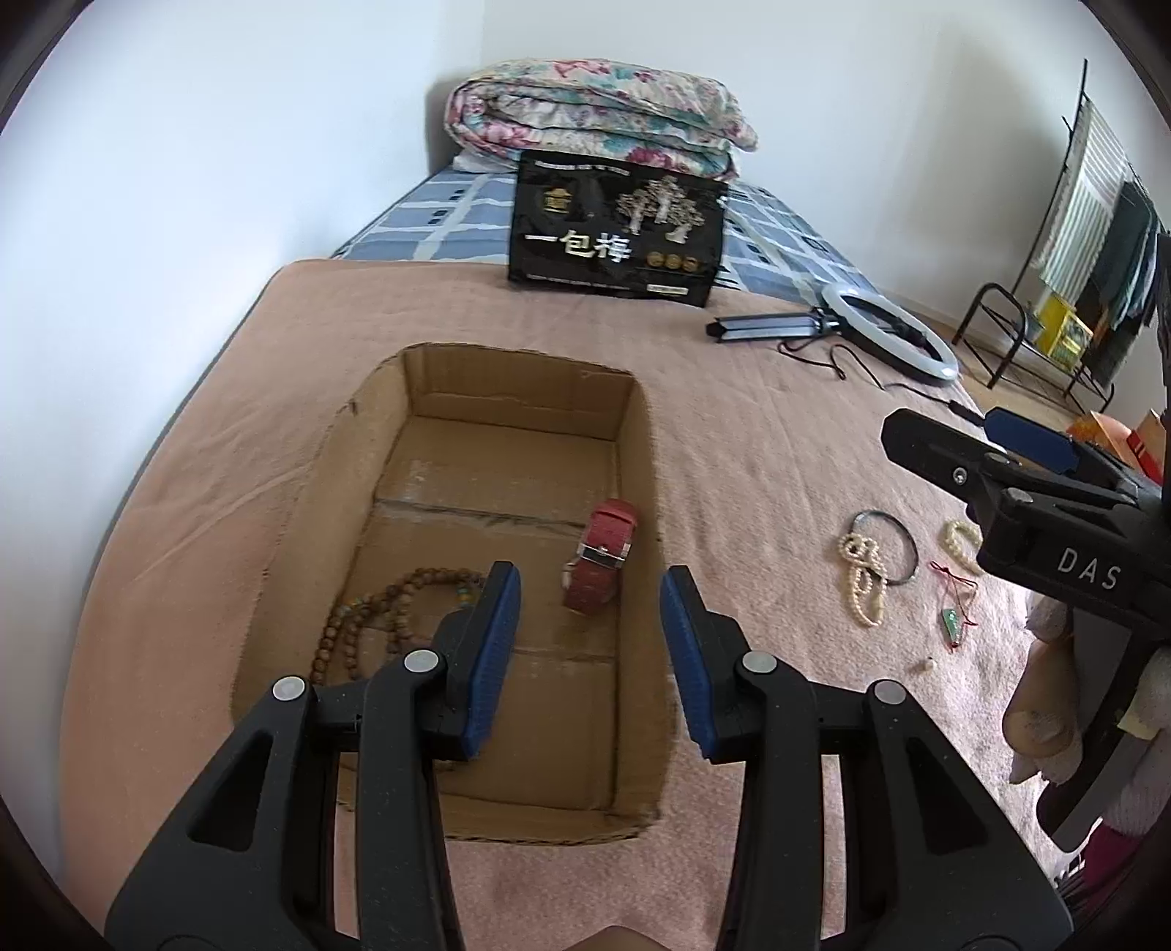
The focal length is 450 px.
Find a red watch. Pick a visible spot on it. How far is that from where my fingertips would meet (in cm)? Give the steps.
Where the fingertips would meet: pixel (586, 578), depth ~ 13.1 cm
Red watch: pixel (591, 576), depth ~ 20.1 cm
Ahead = object depth - fingertip depth = 20.1 - 13.1 = 7.0 cm
Right of the fingertips ~ 0.2 cm
Down from the fingertips ~ 1.8 cm
Total distance = sqrt(ahead**2 + right**2 + down**2) = sqrt(7.0**2 + 0.2**2 + 1.8**2) = 7.2 cm
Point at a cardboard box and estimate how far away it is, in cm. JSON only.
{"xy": [465, 457], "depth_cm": 29.4}
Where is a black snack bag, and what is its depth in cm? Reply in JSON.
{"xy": [595, 226], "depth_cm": 43.2}
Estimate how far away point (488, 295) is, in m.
0.450
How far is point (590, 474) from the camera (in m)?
0.300
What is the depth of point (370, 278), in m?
0.449
